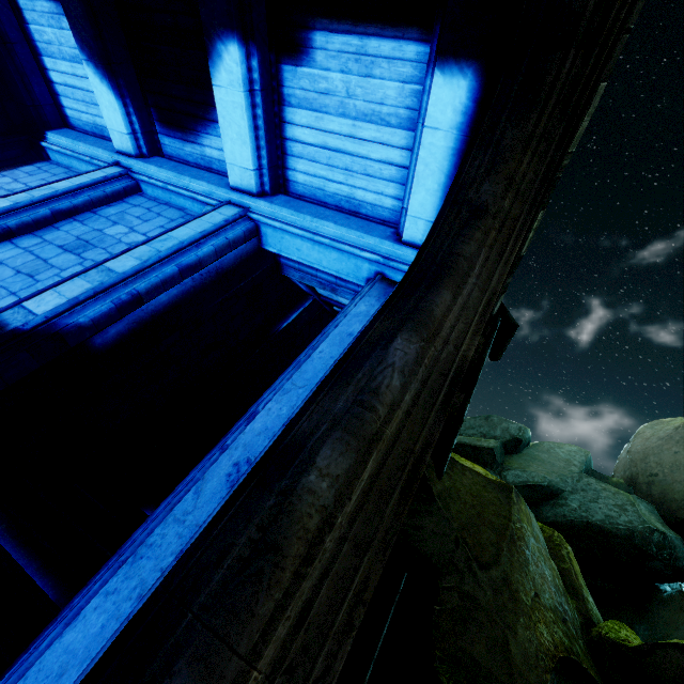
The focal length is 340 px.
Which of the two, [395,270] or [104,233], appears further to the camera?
[104,233]

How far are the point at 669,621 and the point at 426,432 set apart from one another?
1326 cm

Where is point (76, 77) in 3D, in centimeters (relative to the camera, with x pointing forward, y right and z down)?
(710, -551, -549)

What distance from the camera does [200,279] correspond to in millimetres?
5262

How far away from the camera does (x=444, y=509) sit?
314 centimetres

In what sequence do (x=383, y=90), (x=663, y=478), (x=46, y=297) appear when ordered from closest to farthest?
(x=46, y=297) → (x=383, y=90) → (x=663, y=478)

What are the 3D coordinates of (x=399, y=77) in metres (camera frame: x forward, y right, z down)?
(4.26, 0.71, -3.29)

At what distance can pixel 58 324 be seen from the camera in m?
3.90

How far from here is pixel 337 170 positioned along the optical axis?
542 centimetres

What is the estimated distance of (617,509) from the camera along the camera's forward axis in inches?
435

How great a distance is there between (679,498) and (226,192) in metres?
15.5

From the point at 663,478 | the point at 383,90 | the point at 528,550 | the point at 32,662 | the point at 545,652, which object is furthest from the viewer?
the point at 663,478

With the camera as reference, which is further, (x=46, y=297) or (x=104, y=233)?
(x=104, y=233)

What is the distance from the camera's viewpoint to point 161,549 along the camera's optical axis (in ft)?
8.39

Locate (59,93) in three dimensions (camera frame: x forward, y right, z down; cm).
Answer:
(768, -634, -558)

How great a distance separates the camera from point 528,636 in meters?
2.48

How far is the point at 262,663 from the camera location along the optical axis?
1.02m

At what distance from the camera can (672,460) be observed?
37.5 feet

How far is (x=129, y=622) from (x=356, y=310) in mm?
3848

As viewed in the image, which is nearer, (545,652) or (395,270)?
(545,652)

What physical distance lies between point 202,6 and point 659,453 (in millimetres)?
16993

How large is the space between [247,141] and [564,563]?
711 centimetres

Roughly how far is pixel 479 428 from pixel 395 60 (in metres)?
14.1
